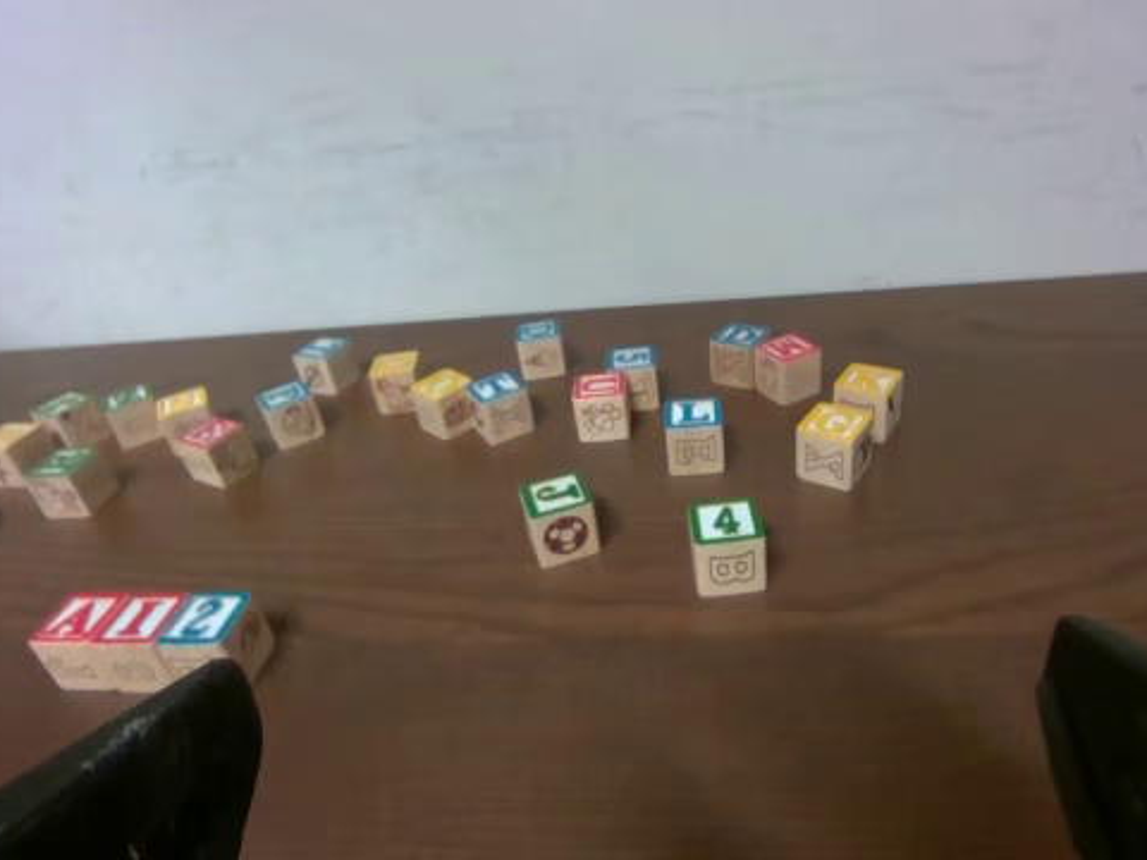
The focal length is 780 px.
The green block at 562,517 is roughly 3.3 cm across.
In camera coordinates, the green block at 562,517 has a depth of 35.9 cm.
